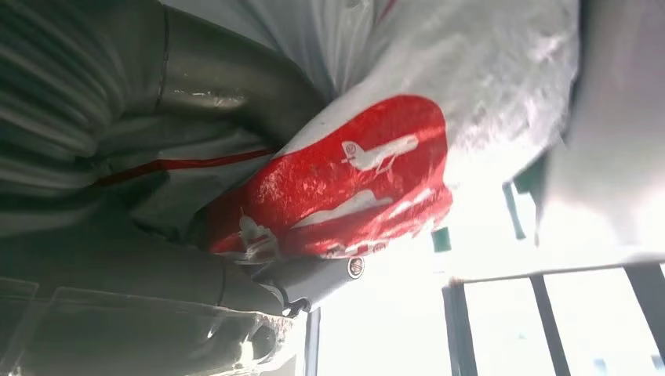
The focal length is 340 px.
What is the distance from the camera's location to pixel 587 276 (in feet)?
7.94

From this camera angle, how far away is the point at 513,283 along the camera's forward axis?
101.41 inches

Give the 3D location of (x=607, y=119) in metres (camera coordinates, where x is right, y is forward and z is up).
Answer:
(0.183, 0.221, 0.048)

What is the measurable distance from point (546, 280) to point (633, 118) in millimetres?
2787

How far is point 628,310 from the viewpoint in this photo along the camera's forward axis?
87.96 inches

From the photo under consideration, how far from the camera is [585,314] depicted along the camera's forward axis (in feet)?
7.64

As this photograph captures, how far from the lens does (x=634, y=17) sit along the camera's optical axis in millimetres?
164

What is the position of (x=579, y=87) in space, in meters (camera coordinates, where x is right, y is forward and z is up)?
(0.151, 0.204, 0.064)

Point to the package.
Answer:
(353, 180)

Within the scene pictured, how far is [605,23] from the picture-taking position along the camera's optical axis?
0.548ft

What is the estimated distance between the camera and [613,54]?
0.18 meters

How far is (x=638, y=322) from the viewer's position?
219.0 centimetres
